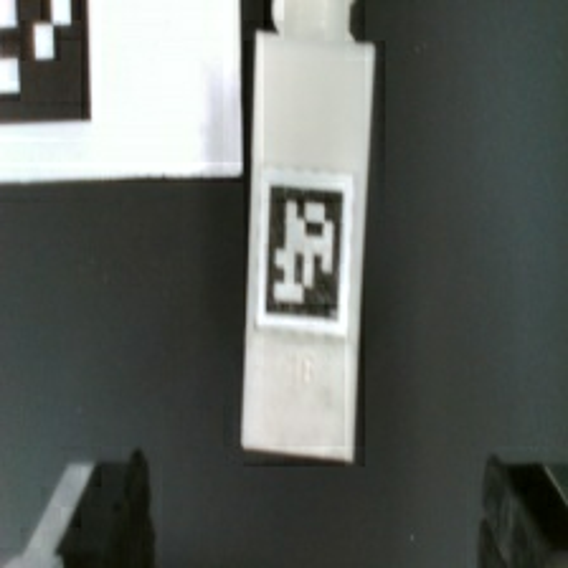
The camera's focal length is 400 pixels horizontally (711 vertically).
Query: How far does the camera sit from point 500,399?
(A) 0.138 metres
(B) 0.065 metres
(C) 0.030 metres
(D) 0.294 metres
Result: A
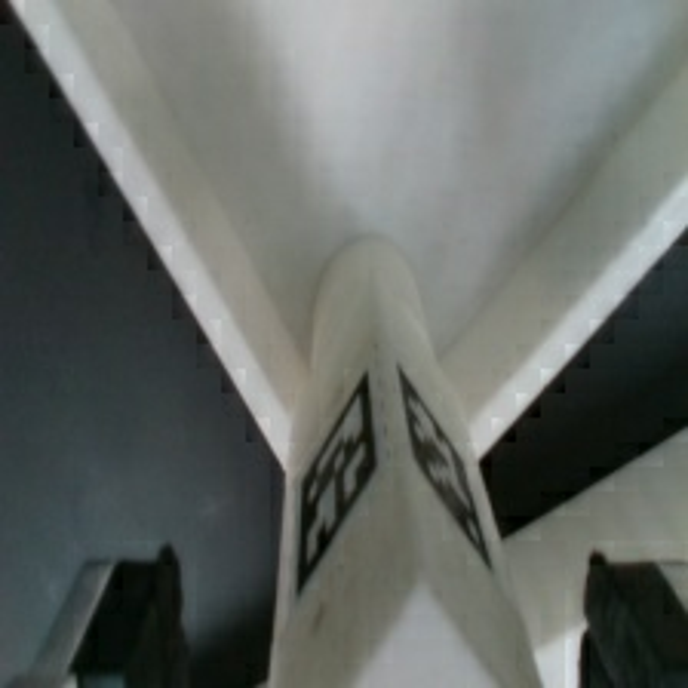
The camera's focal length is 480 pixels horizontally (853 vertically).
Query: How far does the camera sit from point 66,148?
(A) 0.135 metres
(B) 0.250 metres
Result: A
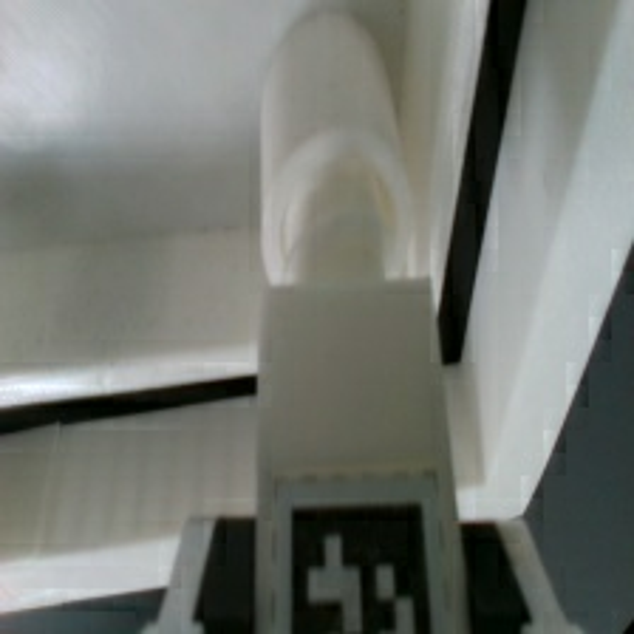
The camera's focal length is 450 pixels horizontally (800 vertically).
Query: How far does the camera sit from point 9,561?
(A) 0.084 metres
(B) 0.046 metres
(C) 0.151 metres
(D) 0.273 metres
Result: C
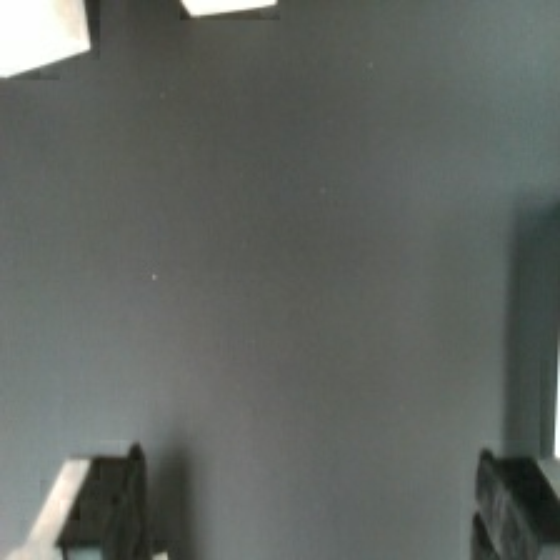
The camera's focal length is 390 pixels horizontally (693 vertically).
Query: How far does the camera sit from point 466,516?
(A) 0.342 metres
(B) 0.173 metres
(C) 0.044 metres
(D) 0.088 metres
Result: B
